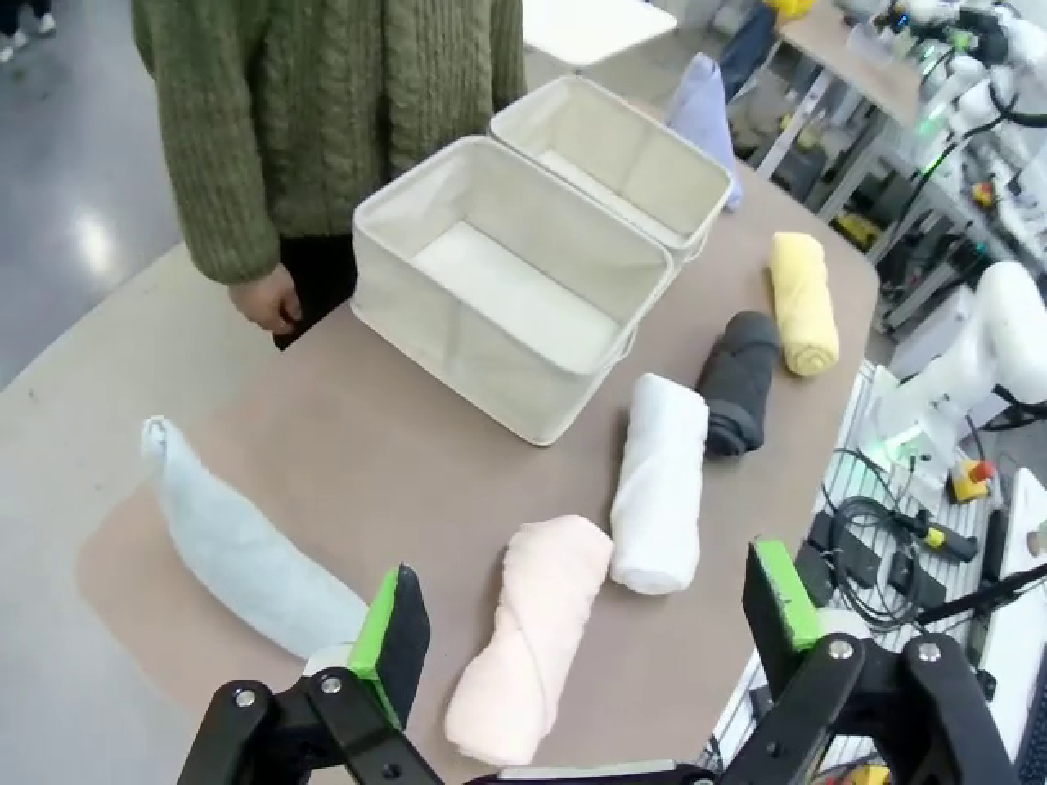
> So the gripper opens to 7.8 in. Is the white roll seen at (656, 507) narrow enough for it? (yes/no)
yes
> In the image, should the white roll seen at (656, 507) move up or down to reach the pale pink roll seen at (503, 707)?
down
